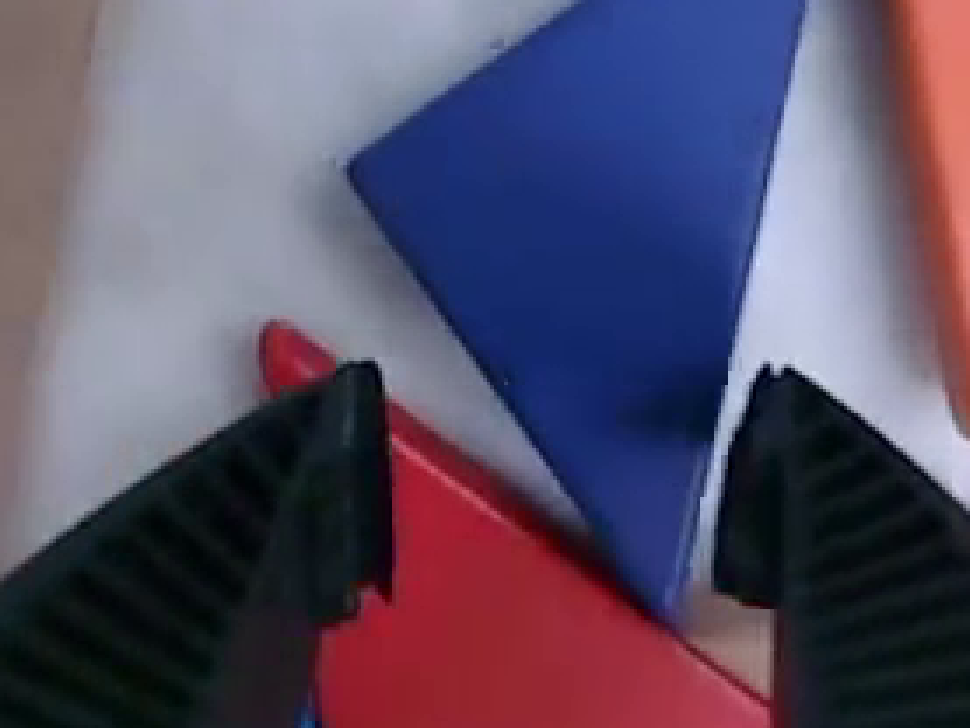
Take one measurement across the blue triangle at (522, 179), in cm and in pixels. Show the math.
Physical span ≈ 3.1 cm
Endpoints: (371, 146), (754, 230)
Span in the image = √((754 − 371)² + (230 − 146)²) = 392 px
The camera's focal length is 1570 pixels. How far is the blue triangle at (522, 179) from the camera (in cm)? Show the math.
Depth = focal length × physical span / span in the image = 1570 × 3.1 / 392 = 12.4 cm
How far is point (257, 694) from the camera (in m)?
0.100
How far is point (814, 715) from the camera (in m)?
0.087
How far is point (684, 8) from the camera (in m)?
0.122
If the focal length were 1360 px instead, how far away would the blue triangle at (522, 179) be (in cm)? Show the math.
Depth = focal length × physical span / span in the image = 1360 × 3.1 / 392 = 10.8 cm
